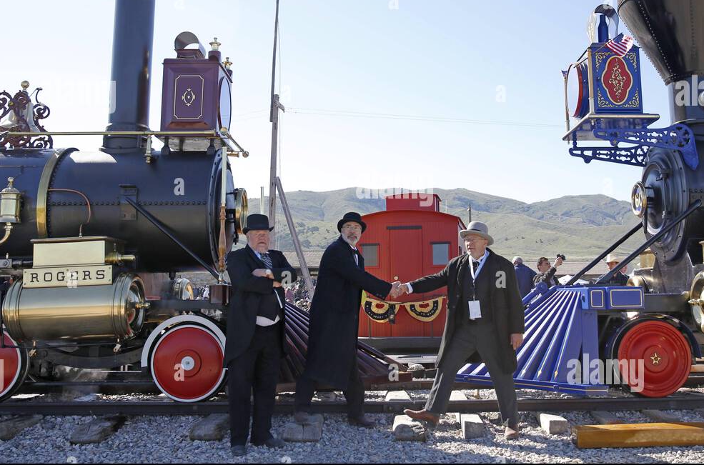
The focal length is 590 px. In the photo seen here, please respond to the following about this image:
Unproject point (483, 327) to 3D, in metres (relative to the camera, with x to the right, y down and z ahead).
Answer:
(1.13, 0.81, 4.98)

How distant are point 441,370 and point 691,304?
2755mm

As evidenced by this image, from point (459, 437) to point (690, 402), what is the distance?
2463 millimetres

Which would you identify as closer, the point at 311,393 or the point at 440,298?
the point at 311,393

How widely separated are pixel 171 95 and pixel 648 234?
5756 mm

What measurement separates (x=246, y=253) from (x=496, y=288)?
211cm

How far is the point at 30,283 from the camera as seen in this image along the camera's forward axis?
5.81 meters

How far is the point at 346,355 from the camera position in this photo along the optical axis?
5295mm

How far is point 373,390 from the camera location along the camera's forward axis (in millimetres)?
6863

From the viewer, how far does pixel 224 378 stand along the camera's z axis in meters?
5.92

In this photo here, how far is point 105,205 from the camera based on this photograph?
6.36m

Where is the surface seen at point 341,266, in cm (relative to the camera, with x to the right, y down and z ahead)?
(-9, 31, 528)

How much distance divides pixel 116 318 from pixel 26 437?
1.21 metres

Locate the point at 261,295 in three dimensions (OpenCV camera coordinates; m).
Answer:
(-0.72, 0.51, 4.80)

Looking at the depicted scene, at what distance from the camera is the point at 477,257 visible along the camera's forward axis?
202 inches

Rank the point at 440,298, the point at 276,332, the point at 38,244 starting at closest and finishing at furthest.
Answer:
the point at 276,332 → the point at 38,244 → the point at 440,298

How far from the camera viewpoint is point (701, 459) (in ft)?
13.6

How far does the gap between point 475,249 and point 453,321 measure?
26.1 inches

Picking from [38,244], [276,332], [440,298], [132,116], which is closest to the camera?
[276,332]

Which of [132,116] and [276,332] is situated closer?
[276,332]

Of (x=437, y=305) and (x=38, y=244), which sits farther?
(x=437, y=305)

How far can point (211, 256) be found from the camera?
6497 millimetres

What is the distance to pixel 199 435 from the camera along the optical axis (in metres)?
5.01
